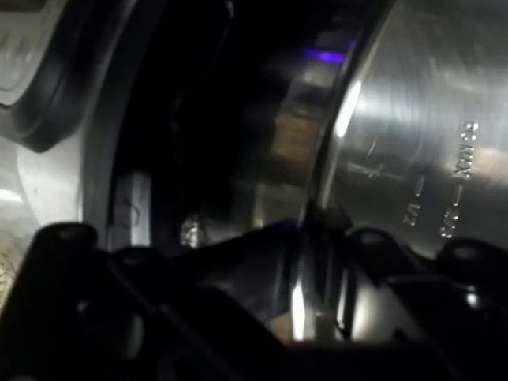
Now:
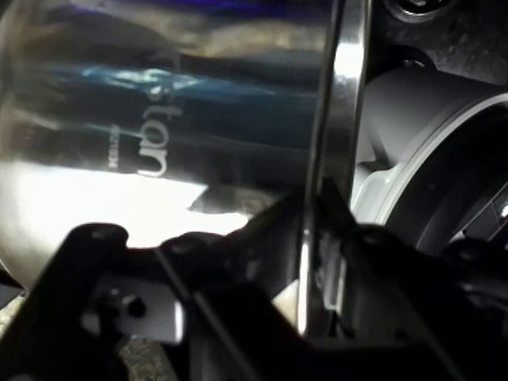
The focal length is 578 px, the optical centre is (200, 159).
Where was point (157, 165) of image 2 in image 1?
out of view
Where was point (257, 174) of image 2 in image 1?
moved
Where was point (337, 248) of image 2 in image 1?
on the gripper
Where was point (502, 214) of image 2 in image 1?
out of view
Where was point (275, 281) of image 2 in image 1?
on the gripper
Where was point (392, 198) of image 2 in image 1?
out of view
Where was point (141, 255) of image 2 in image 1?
moved
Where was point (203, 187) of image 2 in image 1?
out of view
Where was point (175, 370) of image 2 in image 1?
on the gripper
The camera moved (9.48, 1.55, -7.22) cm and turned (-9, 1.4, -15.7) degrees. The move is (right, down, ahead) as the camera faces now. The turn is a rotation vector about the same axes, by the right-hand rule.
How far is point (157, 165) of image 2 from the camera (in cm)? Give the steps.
Same point in image 1: out of view, so can't triangulate
Estimated depth ≈ 16.8 cm
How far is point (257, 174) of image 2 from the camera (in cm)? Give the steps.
Same point in image 1: it moved, so can't triangulate
Estimated depth ≈ 16.1 cm
